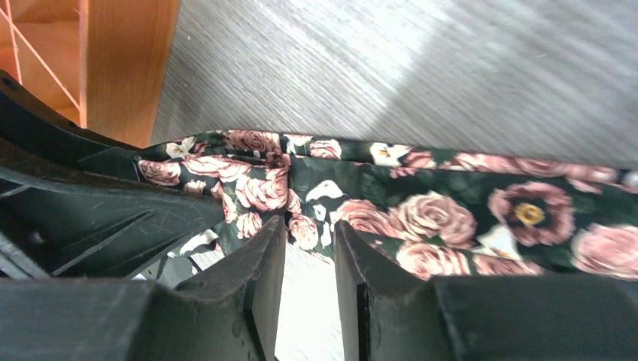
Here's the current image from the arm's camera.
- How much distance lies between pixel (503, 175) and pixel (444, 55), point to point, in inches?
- It's about 1.9 inches.
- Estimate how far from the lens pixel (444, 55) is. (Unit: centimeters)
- It's about 11.5 centimeters away.
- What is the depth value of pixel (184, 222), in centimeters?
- I'd say 17.1 centimeters.
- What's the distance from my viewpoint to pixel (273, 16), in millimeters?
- 149 millimeters or so.
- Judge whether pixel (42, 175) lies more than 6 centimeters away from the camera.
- Yep
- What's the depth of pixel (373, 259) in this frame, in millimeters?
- It's about 92 millimeters away.
